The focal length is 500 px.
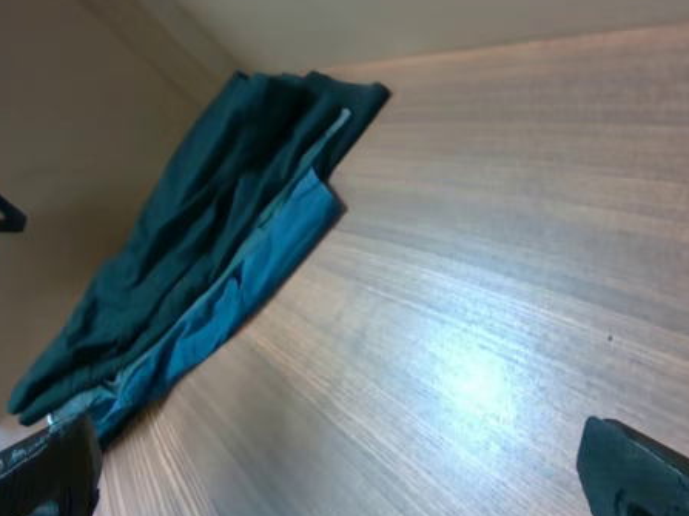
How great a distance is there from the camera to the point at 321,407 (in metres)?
0.392

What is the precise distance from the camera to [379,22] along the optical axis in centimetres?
57.1

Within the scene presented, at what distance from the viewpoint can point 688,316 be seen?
256 millimetres

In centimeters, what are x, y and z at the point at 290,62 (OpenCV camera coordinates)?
(-8.7, -31.6, 80.7)

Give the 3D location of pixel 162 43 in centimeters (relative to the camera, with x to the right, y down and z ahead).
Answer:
(-31.6, -37.3, 86.9)

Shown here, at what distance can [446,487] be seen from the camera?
293 mm

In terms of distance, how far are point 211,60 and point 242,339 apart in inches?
23.85

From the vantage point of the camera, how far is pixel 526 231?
352 mm

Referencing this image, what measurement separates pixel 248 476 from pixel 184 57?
75.4 centimetres

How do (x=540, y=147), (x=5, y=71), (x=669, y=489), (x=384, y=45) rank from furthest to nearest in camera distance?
(x=5, y=71) → (x=384, y=45) → (x=540, y=147) → (x=669, y=489)

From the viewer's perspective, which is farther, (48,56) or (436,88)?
(48,56)

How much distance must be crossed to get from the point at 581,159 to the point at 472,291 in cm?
12.3

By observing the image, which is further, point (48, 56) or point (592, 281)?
point (48, 56)

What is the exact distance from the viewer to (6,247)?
784mm

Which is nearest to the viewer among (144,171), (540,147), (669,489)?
(669,489)

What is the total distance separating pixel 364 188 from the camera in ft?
1.681

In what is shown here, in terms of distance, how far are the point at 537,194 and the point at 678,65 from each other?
0.128 metres

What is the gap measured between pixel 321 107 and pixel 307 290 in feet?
0.749

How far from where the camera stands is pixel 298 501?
1.175 ft

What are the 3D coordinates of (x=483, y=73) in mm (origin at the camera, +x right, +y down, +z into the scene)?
(135, -180, 483)

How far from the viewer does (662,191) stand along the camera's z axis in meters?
0.301

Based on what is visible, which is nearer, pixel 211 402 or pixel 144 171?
pixel 211 402

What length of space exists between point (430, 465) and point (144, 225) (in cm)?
52.1
